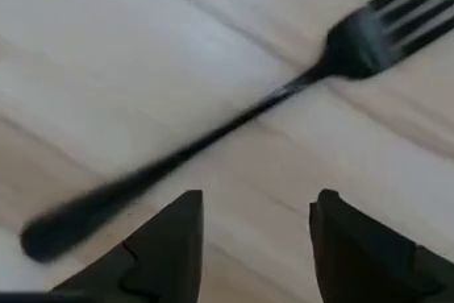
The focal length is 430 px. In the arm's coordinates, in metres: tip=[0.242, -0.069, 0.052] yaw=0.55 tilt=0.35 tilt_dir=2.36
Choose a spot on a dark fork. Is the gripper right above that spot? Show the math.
Dark fork: at (265, 108)
Where the gripper would land: (254, 177)
Gap right in the picture ≈ 0.004 m
Gap up in the picture ≈ 0.028 m
Picture right, in the arm's axes = (cos(yaw), sin(yaw)) = (cos(0.55), sin(0.55)) = (0.853, 0.523)
Picture up, in the arm's axes = (-sin(yaw), cos(yaw)) = (-0.523, 0.853)
Move = gap right × picture right + gap up × picture up = 0.004 × (0.853, 0.523) + 0.028 × (-0.523, 0.853) = (-0.011, 0.026) m
Goal = tip + move = (0.242, -0.069) + (-0.011, 0.026) = (0.231, -0.043) m
Distance to move = √((-0.011)² + 0.026²) = 0.028 m
Lined up (within 0.02 m)? 0.028 ≥ 0.02, so no
